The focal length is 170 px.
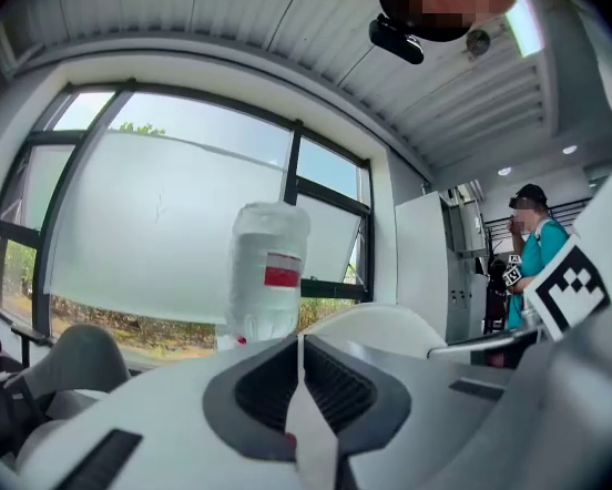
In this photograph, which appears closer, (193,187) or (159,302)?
(159,302)

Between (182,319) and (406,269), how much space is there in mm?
1657

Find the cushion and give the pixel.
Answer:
[380, 326]

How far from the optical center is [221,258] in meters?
1.020

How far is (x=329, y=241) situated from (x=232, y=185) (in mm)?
926

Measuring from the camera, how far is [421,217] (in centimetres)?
118.8

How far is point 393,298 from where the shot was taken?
126.9cm

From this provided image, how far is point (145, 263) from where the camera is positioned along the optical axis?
0.773 meters

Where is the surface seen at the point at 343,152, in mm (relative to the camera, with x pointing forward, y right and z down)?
(1719, 419, -1033)

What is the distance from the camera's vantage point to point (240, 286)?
1.517 ft

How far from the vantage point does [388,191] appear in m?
1.527

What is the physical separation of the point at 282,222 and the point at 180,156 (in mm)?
1102

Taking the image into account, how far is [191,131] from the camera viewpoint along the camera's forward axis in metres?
1.002

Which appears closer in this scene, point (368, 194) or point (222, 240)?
point (222, 240)

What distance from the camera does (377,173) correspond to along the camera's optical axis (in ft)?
5.526

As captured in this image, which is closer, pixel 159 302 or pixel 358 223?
pixel 159 302

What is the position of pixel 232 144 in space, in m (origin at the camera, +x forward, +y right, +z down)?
(1.158, -0.581, -0.813)

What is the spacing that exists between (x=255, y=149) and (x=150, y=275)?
48.08 inches
